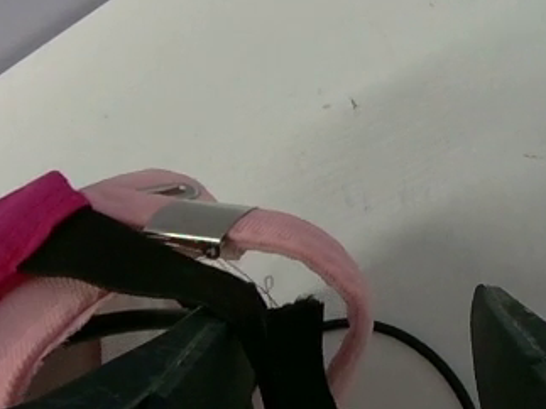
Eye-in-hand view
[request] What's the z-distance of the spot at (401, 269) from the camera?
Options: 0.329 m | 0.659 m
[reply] 0.329 m
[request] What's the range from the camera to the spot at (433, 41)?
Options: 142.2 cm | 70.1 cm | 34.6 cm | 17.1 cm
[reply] 34.6 cm
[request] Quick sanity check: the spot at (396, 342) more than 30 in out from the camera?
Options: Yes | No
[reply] No
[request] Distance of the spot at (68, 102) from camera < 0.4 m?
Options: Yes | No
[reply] No
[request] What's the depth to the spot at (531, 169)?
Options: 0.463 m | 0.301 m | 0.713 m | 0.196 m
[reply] 0.301 m
